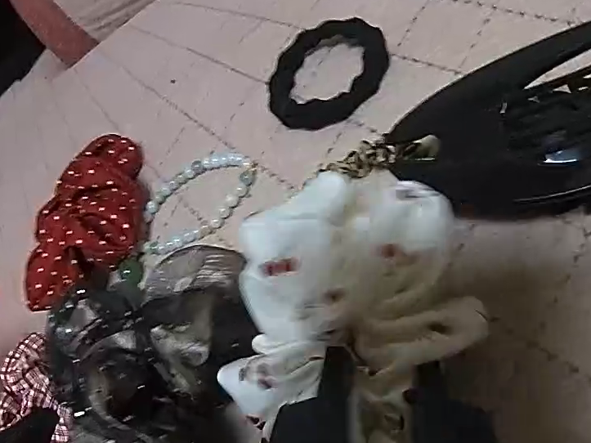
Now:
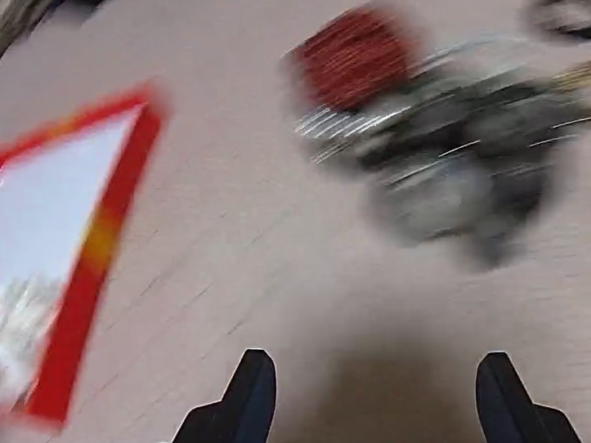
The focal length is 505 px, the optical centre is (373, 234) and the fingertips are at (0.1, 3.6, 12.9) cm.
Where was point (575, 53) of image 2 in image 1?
[318, 151]
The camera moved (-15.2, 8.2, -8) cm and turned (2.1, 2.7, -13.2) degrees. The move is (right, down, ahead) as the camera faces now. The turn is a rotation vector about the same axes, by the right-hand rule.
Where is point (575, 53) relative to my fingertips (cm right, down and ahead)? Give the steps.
Match in image 1: (318, 151)
Lens distortion: too large to triangulate
Estimated depth ≈ 27.6 cm
Right of the camera ≈ 12.3 cm
Down from the camera ≈ -11.1 cm
Offset = (right, down, depth) - fingertips = (12.3, -11.1, 27.6) - (0.1, 3.6, 12.9) = (12.2, -14.7, 14.7) cm
Is that point where the fingertips would close? no
